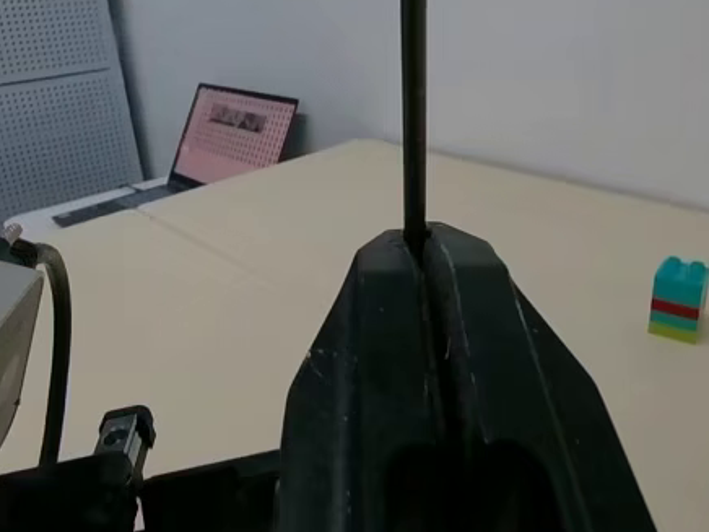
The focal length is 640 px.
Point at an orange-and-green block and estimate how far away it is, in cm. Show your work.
Pixel: (680, 280)
Edge pixels: (670, 337), (685, 262)
Apparent size = sqrt((685 - 670)**2 + (337 - 262)**2) = 76 px
True size ~ 5.3 cm
Distance = focal length * true size / apparent size = 640 * 5.3 / 76 = 44.6 cm
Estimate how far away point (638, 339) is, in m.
0.44
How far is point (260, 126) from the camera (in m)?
1.11
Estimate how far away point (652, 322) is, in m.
0.44
